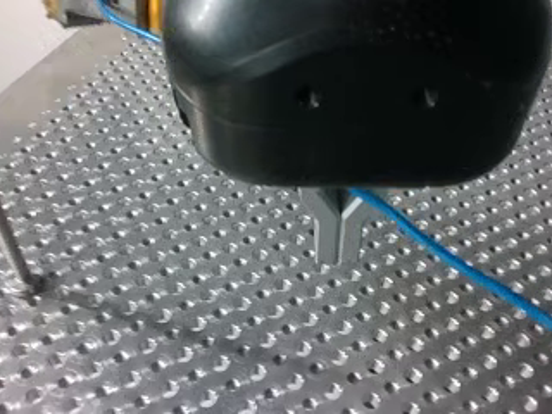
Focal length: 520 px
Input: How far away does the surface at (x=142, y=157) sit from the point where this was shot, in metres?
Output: I'd estimate 0.402 m.
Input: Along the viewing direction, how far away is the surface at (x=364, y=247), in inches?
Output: It's roughly 13.5 in from the lens.
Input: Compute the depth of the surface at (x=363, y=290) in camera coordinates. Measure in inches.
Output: I'd estimate 12.6 in.
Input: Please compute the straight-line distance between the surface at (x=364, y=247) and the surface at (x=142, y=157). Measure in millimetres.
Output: Looks like 181 mm.
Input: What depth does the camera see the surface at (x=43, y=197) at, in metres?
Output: Depth: 0.364 m.
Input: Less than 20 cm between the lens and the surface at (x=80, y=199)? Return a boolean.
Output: false
